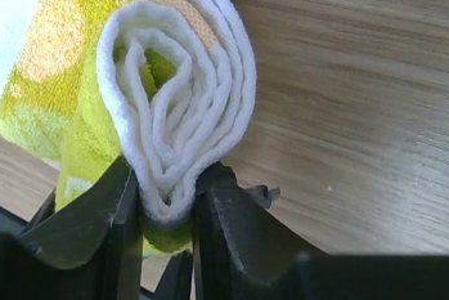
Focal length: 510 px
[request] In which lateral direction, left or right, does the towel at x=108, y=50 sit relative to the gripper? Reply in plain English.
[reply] In the photo, the towel is found to the left of the gripper.
